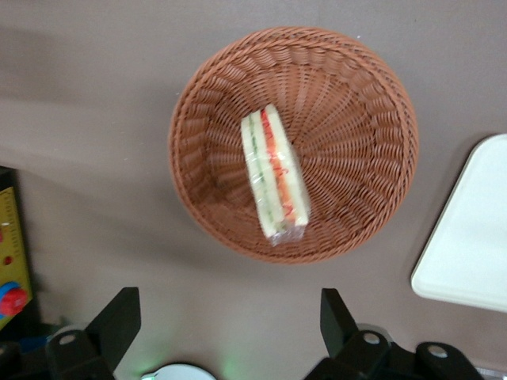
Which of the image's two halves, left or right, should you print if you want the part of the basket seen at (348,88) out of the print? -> Left.
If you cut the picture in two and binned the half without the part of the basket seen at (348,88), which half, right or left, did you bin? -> Left.
